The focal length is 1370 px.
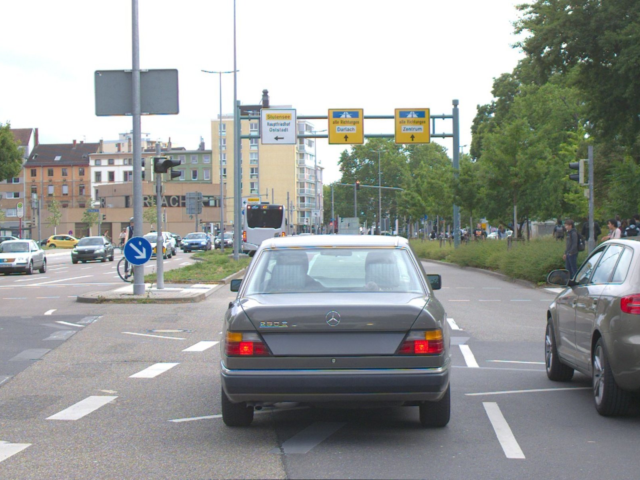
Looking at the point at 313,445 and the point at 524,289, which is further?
the point at 524,289

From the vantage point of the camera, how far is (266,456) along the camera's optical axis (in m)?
9.07

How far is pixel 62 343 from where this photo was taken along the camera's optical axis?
17356 mm

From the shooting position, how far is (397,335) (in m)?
8.85

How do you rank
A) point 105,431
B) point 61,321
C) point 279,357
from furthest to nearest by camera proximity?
point 61,321, point 105,431, point 279,357

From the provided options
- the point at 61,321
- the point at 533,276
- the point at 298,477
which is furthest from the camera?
the point at 533,276

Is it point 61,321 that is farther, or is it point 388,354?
point 61,321

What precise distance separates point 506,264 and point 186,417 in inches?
1456

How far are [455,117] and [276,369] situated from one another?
5849 centimetres

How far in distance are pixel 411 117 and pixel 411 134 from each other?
2.75 ft

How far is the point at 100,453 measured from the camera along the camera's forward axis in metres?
9.11

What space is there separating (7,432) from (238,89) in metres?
57.0

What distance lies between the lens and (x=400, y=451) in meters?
9.27

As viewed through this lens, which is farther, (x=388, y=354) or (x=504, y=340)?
(x=504, y=340)

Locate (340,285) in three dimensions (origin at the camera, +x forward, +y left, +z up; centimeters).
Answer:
(905, -13, -30)

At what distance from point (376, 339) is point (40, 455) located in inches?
92.2

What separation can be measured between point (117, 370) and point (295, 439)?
4747 mm

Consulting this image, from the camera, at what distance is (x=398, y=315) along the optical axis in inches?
349

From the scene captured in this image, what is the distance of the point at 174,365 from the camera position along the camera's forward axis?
48.1 feet

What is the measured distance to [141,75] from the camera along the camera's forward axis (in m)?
28.7

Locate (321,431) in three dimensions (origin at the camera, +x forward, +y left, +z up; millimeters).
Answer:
(10176, -7, -1411)

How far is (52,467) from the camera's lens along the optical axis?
8577 mm

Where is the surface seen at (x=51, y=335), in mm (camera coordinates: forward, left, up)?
(18520, 3637, -1283)
